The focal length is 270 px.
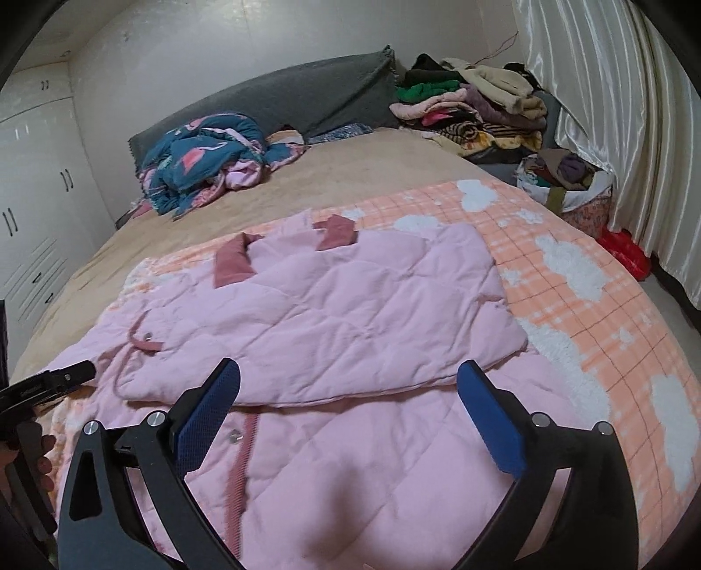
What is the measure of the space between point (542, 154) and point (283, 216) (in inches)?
55.11

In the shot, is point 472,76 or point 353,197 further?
point 472,76

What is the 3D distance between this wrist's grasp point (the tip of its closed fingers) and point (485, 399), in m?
0.067

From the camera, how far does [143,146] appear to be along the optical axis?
4.865 ft

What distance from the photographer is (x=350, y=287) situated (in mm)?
258

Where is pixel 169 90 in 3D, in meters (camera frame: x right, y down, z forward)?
(-1.483, -1.626, 1.387)

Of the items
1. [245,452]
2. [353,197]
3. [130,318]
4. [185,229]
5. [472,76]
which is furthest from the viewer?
[472,76]

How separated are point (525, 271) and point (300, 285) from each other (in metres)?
0.292

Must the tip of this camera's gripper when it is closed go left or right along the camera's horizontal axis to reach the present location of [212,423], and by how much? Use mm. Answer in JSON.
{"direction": "left", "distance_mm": 51}

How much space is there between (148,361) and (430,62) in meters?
2.011

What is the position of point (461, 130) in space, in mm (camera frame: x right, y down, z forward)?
(599, -837, 1162)

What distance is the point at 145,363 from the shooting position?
0.804ft

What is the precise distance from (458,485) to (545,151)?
63.08 inches

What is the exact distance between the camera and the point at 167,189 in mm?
1163

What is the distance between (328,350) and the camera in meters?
0.208

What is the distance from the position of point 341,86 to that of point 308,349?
1.902 m

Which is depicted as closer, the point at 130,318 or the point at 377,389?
the point at 377,389

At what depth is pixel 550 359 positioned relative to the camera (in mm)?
203

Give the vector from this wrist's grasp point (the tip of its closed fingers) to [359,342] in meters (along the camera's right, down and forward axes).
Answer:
(0.008, 0.007, 0.084)

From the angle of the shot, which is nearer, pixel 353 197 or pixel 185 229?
pixel 353 197

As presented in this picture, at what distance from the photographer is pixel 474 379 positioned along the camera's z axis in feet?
0.310

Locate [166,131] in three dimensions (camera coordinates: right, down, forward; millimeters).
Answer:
(-1415, -1211, 1469)

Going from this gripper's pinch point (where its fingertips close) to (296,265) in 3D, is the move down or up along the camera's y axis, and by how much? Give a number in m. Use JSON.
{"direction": "up", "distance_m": 0.060}

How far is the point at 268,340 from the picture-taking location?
0.218 meters

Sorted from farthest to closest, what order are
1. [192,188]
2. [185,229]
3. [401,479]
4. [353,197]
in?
[192,188]
[185,229]
[353,197]
[401,479]

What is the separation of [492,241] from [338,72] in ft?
5.868

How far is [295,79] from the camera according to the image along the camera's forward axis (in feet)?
4.724
